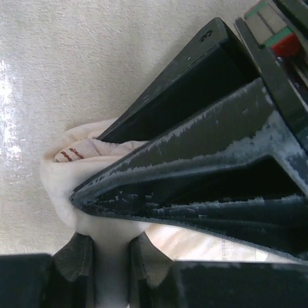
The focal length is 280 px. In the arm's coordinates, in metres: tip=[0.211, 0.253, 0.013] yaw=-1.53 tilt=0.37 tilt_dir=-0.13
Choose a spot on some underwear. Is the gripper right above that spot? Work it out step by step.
Underwear: at (63, 173)
Spot straight below the gripper: (113, 226)
Gap right in the picture ≈ -0.021 m
Gap up in the picture ≈ 0.040 m
Picture right, in the arm's axes = (cos(yaw), sin(yaw)) = (cos(-1.53), sin(-1.53)) = (0.041, -0.999)
Picture up, in the arm's axes = (-sin(yaw), cos(yaw)) = (0.999, 0.041)
Move = gap right * picture right + gap up * picture up = -0.021 * (0.041, -0.999) + 0.040 * (0.999, 0.041) = (0.039, 0.023) m
Goal = tip + move = (0.211, 0.253) + (0.039, 0.023) = (0.250, 0.276) m
Length of the move = sqrt(0.039^2 + 0.023^2) = 0.045 m
Lined up (within 0.02 m)? 0.045 >= 0.02, so no
